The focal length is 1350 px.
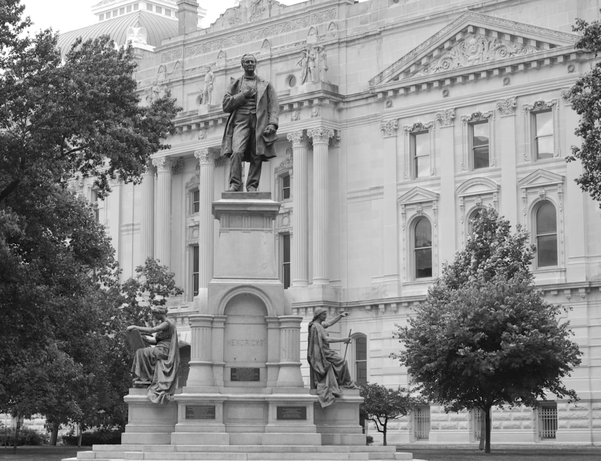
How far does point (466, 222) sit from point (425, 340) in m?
16.1

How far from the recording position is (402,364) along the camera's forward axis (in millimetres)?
57625

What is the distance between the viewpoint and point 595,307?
56031mm

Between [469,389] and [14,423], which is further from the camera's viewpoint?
[14,423]

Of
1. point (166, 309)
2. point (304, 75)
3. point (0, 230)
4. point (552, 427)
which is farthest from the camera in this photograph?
point (304, 75)

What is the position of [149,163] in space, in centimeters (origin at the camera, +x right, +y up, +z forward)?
(-826, 368, 7400)

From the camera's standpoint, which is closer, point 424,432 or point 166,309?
point 166,309

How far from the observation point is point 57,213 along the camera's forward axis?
35.0m

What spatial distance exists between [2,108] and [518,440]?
3100 centimetres

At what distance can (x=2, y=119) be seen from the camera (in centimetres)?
3331

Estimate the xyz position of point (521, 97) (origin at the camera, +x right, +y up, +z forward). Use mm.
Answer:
(9852, 5895, 59969)

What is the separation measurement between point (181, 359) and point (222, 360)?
148 feet

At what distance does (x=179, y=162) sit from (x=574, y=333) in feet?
92.5

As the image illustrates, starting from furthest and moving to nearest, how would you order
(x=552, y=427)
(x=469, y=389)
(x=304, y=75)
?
(x=304, y=75) → (x=552, y=427) → (x=469, y=389)

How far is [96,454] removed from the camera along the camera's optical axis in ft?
81.1

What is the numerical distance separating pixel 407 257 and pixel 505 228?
1407cm

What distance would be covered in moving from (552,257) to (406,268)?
25.8 ft

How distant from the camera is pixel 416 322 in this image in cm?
4744

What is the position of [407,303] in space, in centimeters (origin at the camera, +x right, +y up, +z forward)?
(496, -337, 6266)

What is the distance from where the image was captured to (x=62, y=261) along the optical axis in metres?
36.0

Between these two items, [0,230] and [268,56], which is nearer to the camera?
[0,230]

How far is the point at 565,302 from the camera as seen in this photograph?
57.0m

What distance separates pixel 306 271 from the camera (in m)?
66.8
